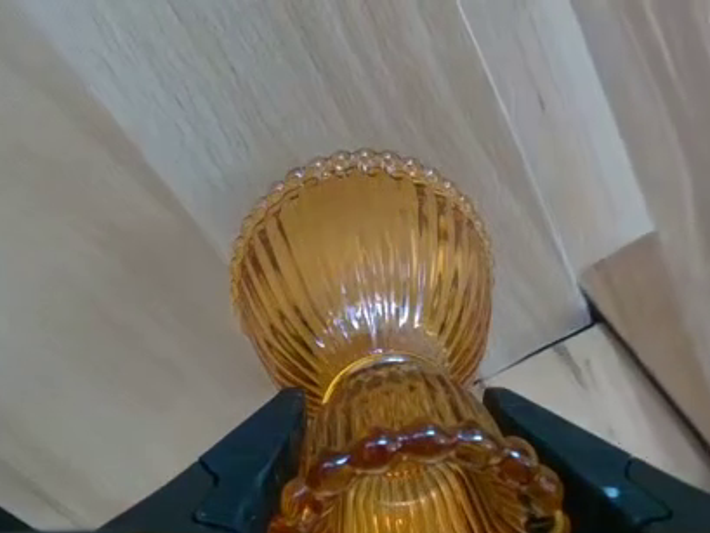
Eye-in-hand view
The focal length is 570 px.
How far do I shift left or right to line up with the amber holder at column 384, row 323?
0.3 cm to the left
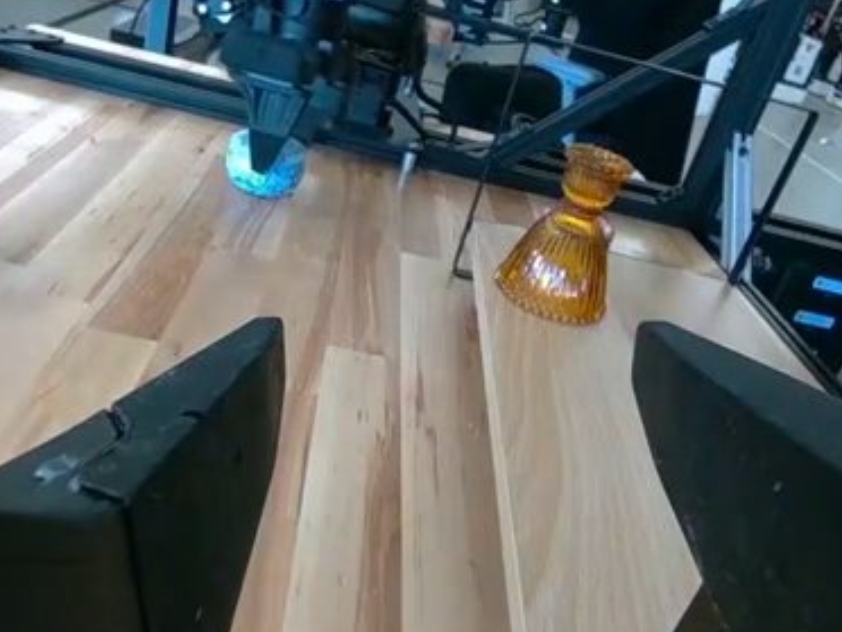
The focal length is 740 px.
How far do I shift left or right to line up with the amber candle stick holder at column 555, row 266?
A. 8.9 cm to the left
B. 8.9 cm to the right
B
